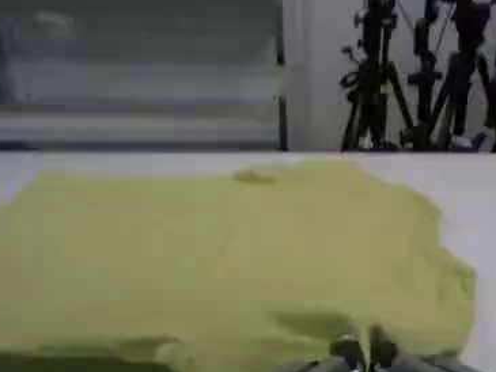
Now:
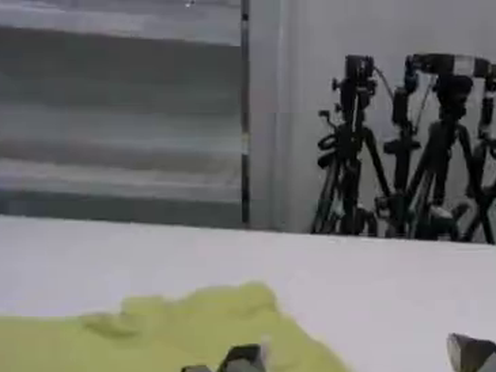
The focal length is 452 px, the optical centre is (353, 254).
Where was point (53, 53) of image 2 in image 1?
[77, 6]
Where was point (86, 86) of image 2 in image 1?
[111, 38]
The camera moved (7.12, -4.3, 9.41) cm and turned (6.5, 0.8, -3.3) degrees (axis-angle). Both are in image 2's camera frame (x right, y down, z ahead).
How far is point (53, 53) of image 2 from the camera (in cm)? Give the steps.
Match in image 1: (77, 6)
Lens distortion: small
Corrected for the turn = (77, 6) rotated by (-6.5, -0.8, 3.3) degrees = (96, 53)
Disparity in x = 96 − 53 = 43 px
Pixels from centre = 96 − 353 = -257 px
Depth = (focal length × move right − pixels from centre × move ahead) / disparity = (452 × 7.12 − (-257) × 9.41) / 43 = (3218.24 − (-2418.37)) / 43 = 5636.61 / 43 = 131.1 cm
